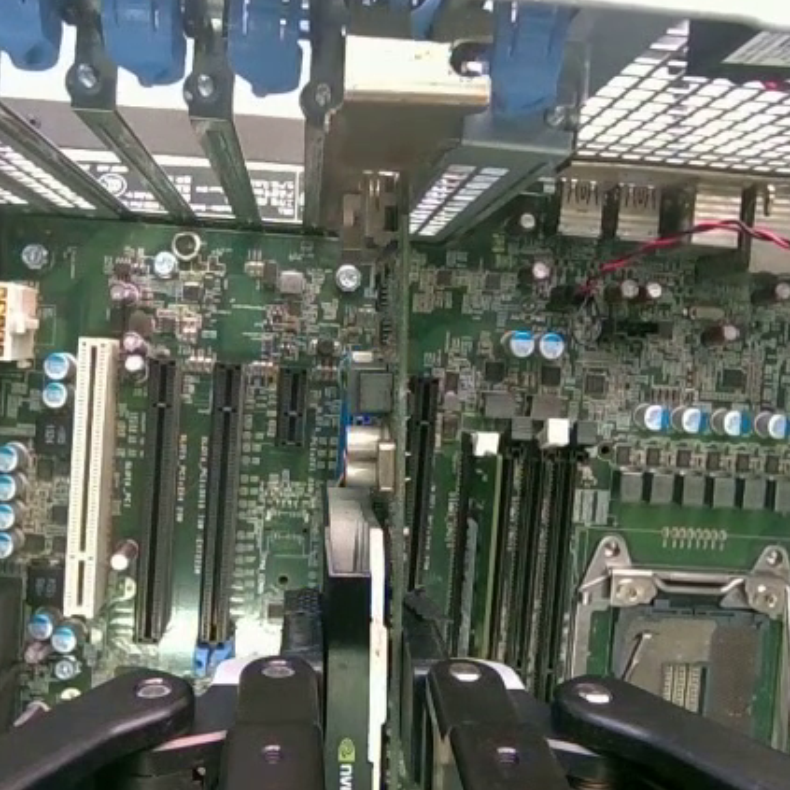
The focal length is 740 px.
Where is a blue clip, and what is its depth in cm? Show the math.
Pixel: (141, 23)
Edges: (102, 30), (182, 23)
Size in pixels = sqrt((182 - 102)^2 + (30 - 23)^2) = 80 px
Physical size ≈ 1.2 cm
Distance from the camera = focal length * physical size / size in pixels = 740 * 1.2 / 80 = 11.1 cm
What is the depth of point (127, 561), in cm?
23.0
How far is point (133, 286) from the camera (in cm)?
23.4
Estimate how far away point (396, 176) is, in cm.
15.5
